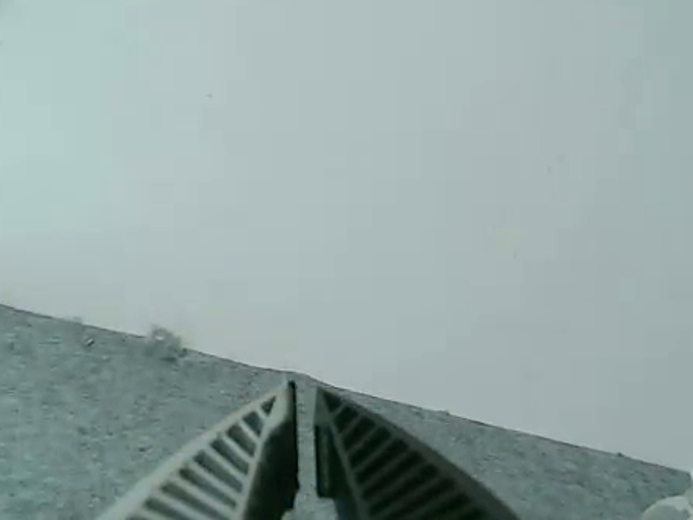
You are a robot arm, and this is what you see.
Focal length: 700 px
How far is the surface at (348,198) from the surface at (570,468)? I need it in cm. Roughly is fine. Reply in plain English.
Answer:
That's roughly 23 cm.
Calculate the distance from the surface at (272,114) to the white wall at (420,139). I need it in cm. Roughly is fine. Reply in plain English.
Answer:
The distance is about 10 cm.
As seen in the photo, which lies farther from the camera: the surface at (30,460) or the white wall at (420,139)? Reply in plain English.
Answer:
The white wall at (420,139) is more distant.
